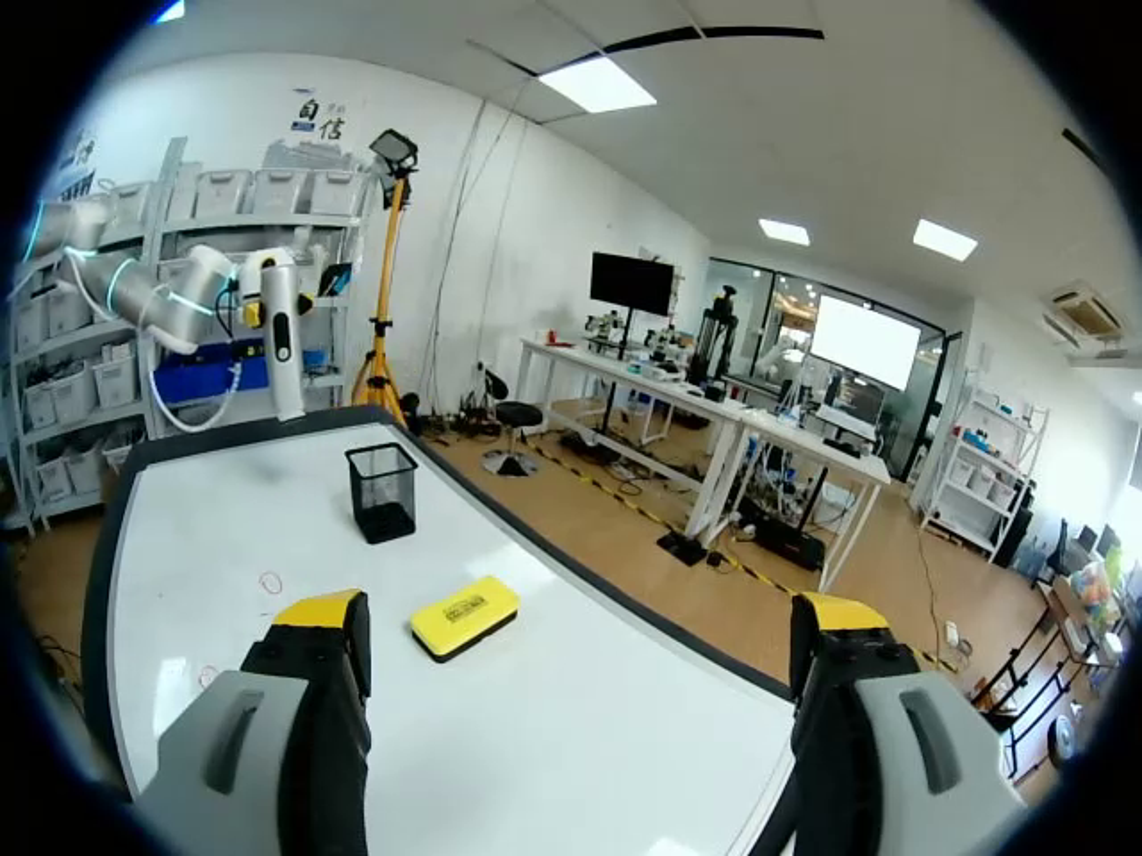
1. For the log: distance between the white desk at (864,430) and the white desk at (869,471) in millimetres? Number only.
368
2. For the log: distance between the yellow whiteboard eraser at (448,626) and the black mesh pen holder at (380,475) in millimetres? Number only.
188
